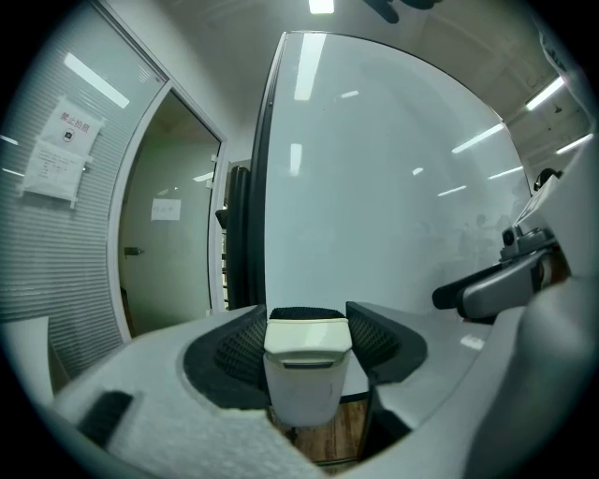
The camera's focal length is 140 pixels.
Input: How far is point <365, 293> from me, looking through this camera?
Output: 149 mm.
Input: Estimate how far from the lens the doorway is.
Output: 989 mm.
